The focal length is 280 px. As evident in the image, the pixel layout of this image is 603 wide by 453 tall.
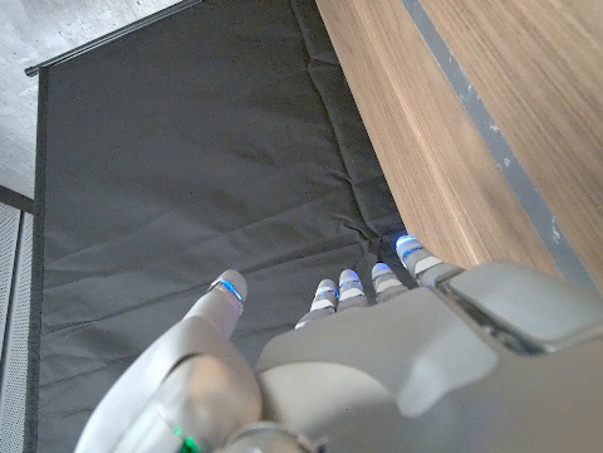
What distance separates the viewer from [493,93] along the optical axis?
0.611 feet

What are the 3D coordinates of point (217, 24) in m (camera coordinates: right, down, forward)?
(-0.220, -0.481, 0.741)

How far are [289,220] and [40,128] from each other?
0.794 m

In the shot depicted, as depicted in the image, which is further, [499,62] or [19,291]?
[19,291]

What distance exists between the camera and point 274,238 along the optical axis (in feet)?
1.766

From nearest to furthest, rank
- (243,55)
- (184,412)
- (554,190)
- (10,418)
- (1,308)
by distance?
1. (184,412)
2. (554,190)
3. (243,55)
4. (10,418)
5. (1,308)

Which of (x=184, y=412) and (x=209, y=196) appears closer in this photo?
(x=184, y=412)

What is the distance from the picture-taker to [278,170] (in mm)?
579

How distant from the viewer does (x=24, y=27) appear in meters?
0.818

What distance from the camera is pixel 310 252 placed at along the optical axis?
516 millimetres

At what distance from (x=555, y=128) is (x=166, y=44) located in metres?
0.883

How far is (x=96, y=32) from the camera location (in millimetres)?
877

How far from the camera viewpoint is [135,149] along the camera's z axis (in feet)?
2.223

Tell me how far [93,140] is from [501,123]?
870 mm

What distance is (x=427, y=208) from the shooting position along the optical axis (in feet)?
1.129

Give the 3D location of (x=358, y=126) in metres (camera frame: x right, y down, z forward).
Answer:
(0.112, -0.182, 0.570)

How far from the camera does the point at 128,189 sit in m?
0.648

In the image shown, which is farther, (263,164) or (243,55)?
(243,55)

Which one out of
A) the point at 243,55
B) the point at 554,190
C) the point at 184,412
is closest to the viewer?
the point at 184,412

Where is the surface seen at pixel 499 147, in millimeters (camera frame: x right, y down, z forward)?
(131, -47, 194)

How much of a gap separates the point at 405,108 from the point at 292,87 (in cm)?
36.6

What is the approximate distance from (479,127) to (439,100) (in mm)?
58

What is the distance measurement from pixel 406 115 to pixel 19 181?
1718 mm
